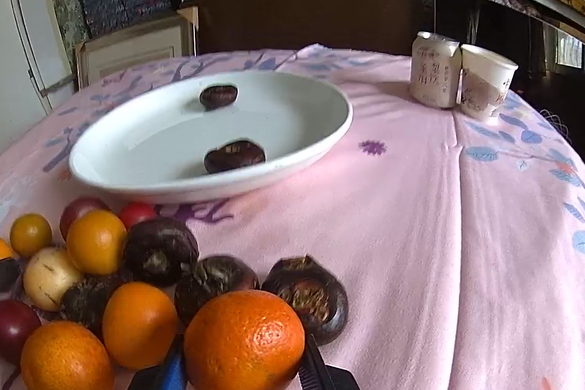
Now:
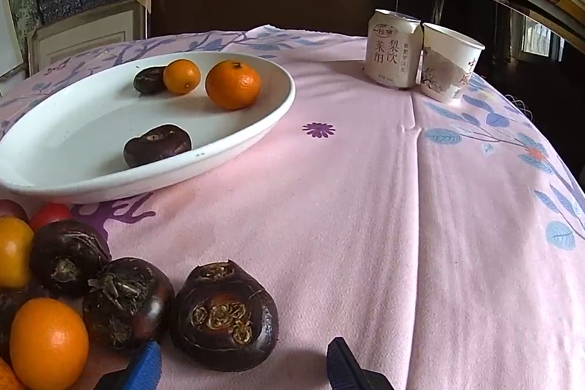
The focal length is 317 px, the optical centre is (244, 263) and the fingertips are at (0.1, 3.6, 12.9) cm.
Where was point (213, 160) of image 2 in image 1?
[286, 171]
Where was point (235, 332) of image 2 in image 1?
[315, 311]
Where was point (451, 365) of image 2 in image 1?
[488, 348]
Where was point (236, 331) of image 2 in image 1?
[316, 310]
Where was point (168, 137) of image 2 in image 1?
[246, 150]
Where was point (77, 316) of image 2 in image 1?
[169, 300]
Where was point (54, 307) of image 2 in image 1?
[149, 291]
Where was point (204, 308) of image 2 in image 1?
[290, 291]
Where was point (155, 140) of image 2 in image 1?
[233, 152]
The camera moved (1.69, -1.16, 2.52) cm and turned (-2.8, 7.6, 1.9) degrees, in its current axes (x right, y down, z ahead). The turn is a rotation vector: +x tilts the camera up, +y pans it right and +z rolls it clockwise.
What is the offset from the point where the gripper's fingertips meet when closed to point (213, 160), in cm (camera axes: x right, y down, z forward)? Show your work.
Same point in image 1: (286, 171)
Lens distortion: too large to triangulate
Depth by eye ≈ 16.5 cm
Right of the camera ≈ -1.7 cm
Down from the camera ≈ -5.6 cm
Offset = (right, down, depth) − fingertips = (-1.7, -5.6, 16.5) − (0.1, 3.6, 12.9) = (-1.8, -9.2, 3.6) cm
If I closed now, would that point be between the fingertips? no
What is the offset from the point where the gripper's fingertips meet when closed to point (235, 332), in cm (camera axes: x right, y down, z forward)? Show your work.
Same point in image 1: (315, 311)
Lens distortion: small
With the camera's turn undone = (315, 311) rotated by (2.8, -7.6, -1.9) degrees = (273, 293)
Shift in y = 293 − 332 = -39 px
Pixels from centre = 293 − 263 = 30 px
Depth = (focal length × move down − pixels from centre × move ahead) / shift = (317 × (-1.16) − 30 × 2.52) / (-39) = (-367.72 − 75.6) / (-39) = -443.32 / (-39) = 11.4 cm
Right of the camera = (x − centre x) × depth / focal length = (235 − 244) × 11.4 / 317 = -0.3 cm
Down from the camera = (y − centre y) × depth / focal length = (332 − 263) × 11.4 / 317 = 2.5 cm
Offset = (right, down, depth) − fingertips = (-0.3, 2.5, 11.4) − (0.1, 3.6, 12.9) = (-0.4, -1.1, -1.5) cm
If I closed now, would that point be between the fingertips? maybe
